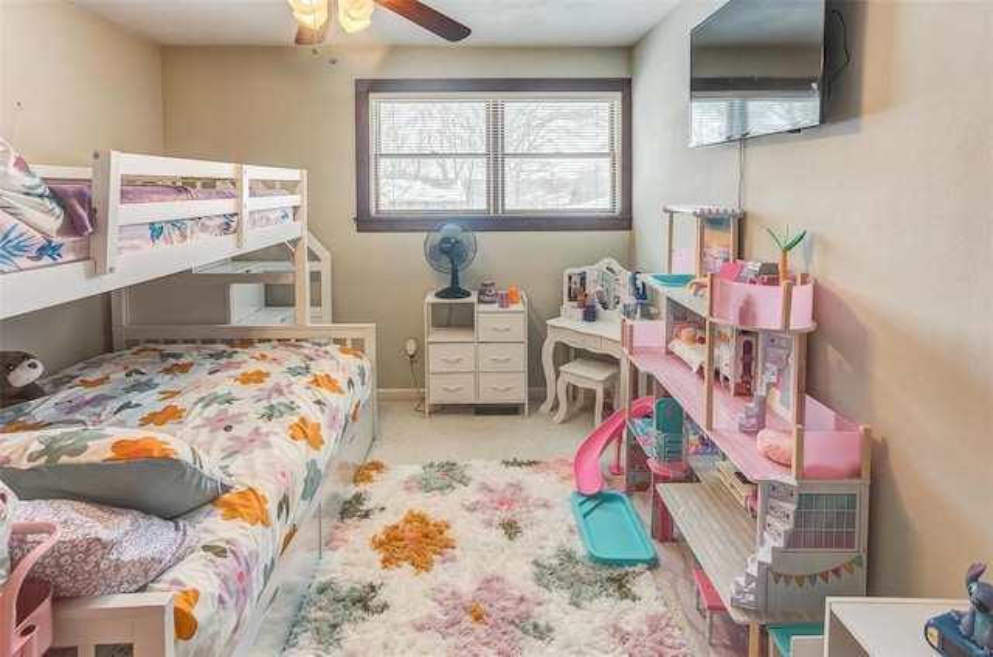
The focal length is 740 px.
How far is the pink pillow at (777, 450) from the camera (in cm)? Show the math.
Edges: (785, 430), (785, 467)
True size ≈ 9.3 cm
Size in the image = 467 - 430 = 37 px
Depth = focal length × true size / size in the image = 740 × 9.3 / 37 = 186.0 cm
